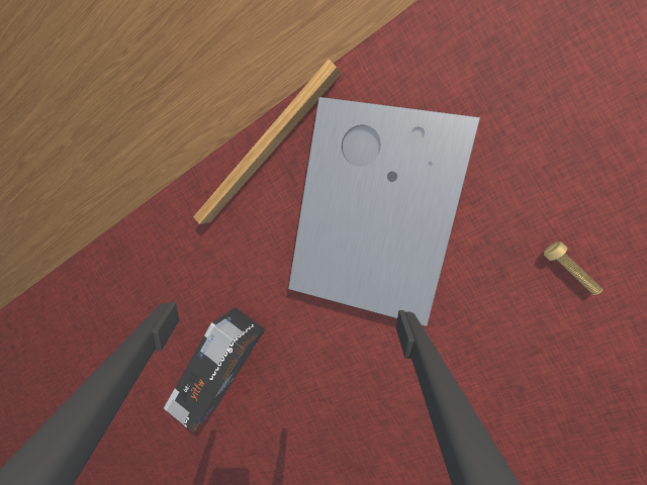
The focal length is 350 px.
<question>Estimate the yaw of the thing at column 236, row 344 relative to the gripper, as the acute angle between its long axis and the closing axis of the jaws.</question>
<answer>approximately 61 degrees</answer>
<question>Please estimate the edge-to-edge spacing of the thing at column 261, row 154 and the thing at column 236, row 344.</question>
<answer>approximately 11 cm</answer>
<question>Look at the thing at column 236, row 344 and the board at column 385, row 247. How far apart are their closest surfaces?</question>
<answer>approximately 7 cm</answer>
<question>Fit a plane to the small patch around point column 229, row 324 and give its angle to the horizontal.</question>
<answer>approximately 90 degrees</answer>
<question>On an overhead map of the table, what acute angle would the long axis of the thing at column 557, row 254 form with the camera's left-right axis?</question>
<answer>approximately 44 degrees</answer>
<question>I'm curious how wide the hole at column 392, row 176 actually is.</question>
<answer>approximately 1 cm</answer>
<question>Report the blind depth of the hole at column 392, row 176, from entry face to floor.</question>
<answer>approximately 1 cm</answer>
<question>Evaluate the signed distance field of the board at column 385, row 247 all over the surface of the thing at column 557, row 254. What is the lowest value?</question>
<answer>approximately 9 cm</answer>
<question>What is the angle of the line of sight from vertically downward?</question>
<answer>approximately 18 degrees</answer>
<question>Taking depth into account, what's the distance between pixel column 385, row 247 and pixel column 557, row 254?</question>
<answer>approximately 16 cm</answer>
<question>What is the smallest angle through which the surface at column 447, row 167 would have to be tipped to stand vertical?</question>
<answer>approximately 90 degrees</answer>
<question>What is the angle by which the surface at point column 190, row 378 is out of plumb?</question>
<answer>approximately 90 degrees</answer>
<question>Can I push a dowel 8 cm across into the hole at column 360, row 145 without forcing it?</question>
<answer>no</answer>
